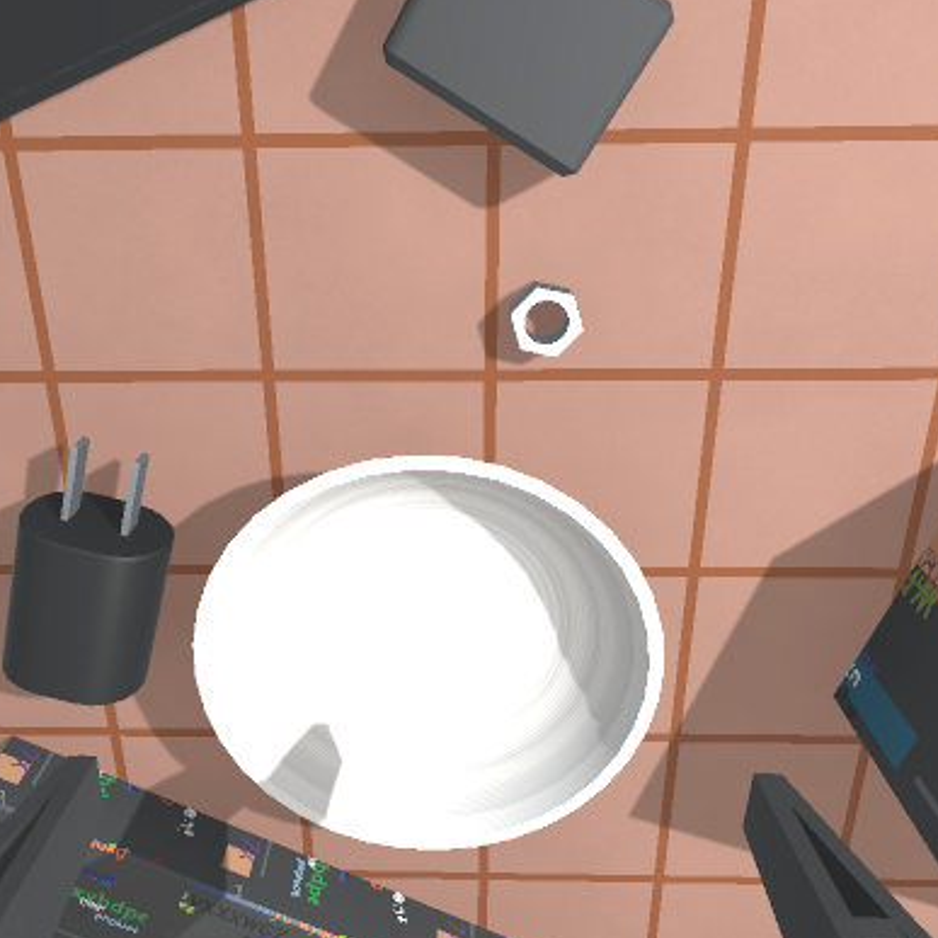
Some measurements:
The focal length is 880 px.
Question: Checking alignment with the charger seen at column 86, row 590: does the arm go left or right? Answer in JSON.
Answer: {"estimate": "left"}

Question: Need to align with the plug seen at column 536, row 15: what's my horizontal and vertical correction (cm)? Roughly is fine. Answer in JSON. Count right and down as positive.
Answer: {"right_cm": 2, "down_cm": -10}

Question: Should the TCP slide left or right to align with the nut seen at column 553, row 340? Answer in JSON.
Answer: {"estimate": "right"}

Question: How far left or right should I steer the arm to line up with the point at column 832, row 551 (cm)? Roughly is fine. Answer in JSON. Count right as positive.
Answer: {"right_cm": 9}

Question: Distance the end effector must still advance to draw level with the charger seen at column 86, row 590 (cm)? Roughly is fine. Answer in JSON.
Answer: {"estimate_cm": 6}

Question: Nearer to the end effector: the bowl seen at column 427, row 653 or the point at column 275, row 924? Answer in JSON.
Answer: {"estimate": "bowl seen at column 427, row 653"}

